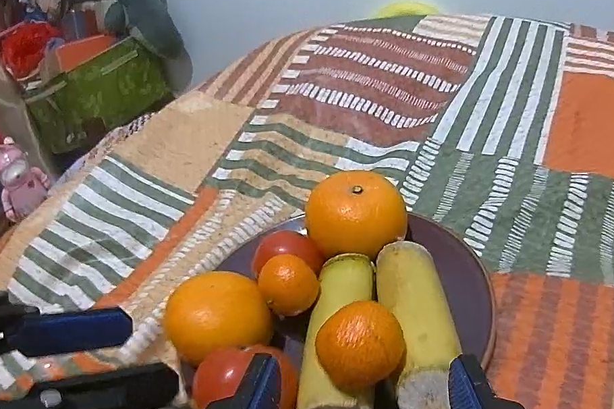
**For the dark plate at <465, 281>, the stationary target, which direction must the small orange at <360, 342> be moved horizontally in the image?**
right

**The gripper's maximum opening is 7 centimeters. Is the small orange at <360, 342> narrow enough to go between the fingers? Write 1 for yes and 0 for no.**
1

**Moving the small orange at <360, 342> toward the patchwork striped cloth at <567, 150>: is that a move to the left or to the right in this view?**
right

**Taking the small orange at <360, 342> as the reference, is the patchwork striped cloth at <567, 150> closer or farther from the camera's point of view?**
farther

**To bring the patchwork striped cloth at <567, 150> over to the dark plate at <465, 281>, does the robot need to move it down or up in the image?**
down

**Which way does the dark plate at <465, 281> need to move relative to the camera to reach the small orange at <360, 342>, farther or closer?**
closer

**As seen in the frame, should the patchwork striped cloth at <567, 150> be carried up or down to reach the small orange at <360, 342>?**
down

